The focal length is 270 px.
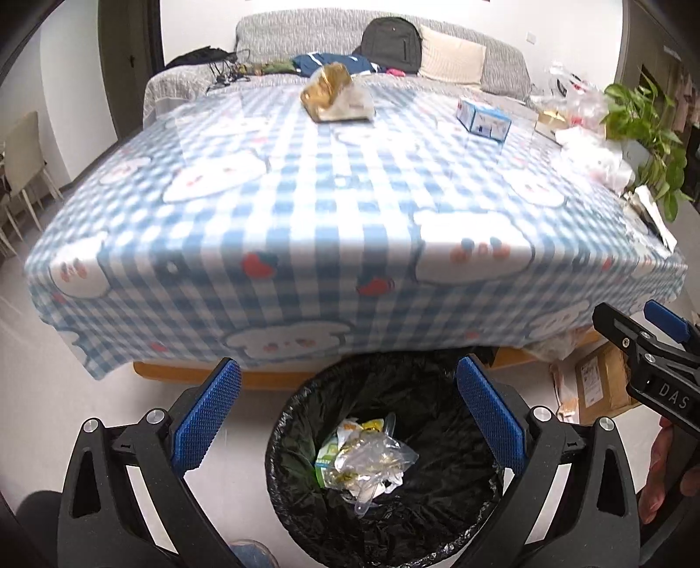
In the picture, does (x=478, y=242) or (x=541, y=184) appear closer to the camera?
(x=478, y=242)

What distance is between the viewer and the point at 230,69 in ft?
3.222

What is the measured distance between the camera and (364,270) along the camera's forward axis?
175 millimetres

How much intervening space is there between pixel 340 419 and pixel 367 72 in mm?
1397

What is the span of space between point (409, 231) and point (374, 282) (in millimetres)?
42

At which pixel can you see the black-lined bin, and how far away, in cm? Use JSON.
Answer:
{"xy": [385, 515], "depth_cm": 32.0}

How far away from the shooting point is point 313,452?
1.170ft

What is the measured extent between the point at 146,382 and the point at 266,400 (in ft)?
1.095

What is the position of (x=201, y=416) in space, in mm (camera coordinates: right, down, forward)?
(-49, 43, 73)

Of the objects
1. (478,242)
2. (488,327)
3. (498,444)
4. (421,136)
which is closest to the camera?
(498,444)

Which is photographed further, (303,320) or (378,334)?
(378,334)

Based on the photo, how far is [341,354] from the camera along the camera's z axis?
287mm

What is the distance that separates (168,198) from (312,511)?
374mm

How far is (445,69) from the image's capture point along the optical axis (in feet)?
3.557

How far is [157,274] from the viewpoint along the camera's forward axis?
15.8 centimetres

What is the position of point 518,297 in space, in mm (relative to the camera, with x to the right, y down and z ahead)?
(164, 10, 221)

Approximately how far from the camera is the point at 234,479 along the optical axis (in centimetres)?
41.6

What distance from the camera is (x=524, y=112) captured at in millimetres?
1008
